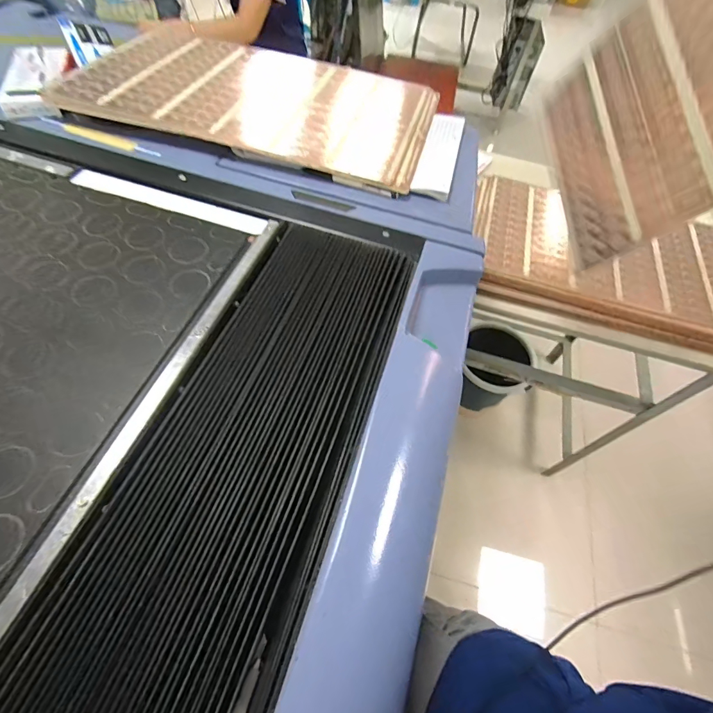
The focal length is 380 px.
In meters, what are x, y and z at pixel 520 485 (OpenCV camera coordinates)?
(0.545, 0.428, 1.279)

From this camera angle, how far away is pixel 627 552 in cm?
122.3

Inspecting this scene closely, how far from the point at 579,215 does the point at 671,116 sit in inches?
5.29

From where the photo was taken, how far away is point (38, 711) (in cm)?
23.6

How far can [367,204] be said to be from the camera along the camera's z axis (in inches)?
19.74

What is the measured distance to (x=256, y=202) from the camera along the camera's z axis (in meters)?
0.494

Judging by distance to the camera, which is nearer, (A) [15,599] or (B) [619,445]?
(A) [15,599]

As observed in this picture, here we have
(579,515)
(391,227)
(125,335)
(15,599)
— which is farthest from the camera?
(579,515)

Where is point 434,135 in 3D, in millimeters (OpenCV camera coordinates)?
(119, -337, 587)

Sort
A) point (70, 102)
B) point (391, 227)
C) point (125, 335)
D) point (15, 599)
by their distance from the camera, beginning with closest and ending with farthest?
point (15, 599), point (125, 335), point (391, 227), point (70, 102)

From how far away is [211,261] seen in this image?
16.95 inches

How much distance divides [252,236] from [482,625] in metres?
0.567

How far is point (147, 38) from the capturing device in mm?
662

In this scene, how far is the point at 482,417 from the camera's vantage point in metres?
1.300

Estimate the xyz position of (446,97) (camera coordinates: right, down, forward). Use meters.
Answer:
(0.478, -1.371, 2.036)

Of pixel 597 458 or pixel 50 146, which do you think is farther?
pixel 597 458

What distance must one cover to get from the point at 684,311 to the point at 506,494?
0.820 m

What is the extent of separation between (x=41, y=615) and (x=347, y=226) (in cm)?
44.4

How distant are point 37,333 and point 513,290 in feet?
2.285

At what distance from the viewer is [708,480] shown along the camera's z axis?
4.175 feet

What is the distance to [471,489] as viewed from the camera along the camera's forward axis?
1283mm

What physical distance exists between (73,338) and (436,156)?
0.509m

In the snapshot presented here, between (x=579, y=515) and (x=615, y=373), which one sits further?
(x=615, y=373)
